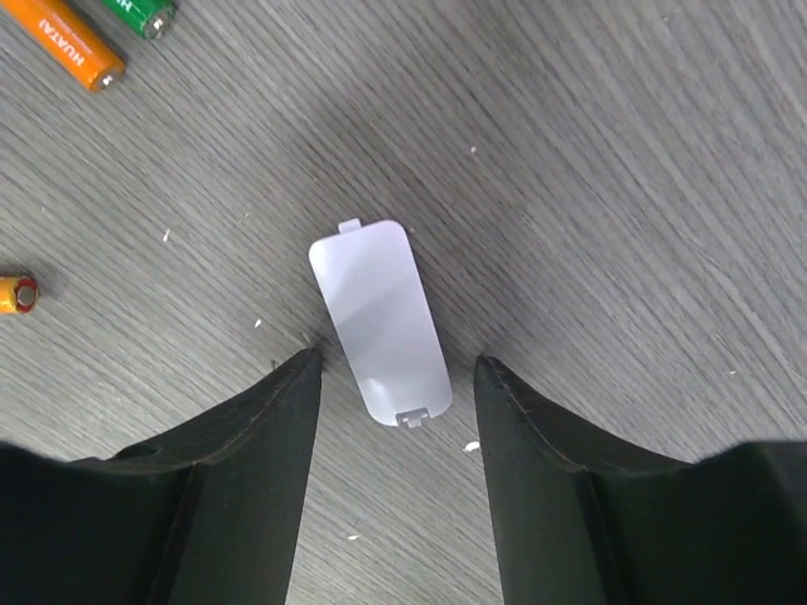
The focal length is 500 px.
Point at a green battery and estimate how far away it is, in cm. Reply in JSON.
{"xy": [149, 18], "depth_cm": 10.3}
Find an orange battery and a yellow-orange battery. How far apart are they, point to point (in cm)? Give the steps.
Orange battery: pixel (82, 43), depth ≈ 10.6 cm
Yellow-orange battery: pixel (18, 290), depth ≈ 13.4 cm
Difference in the image plane ≈ 6.4 cm
Depth difference = 13.4 - 10.6 = 2.8 cm
Total distance = sqrt(difference in the image plane^2 + depth difference^2) = sqrt(6.4^2 + 2.8^2) = 7.0 cm
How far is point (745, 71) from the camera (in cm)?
11.3
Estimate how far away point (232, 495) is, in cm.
7.3
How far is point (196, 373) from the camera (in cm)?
15.4
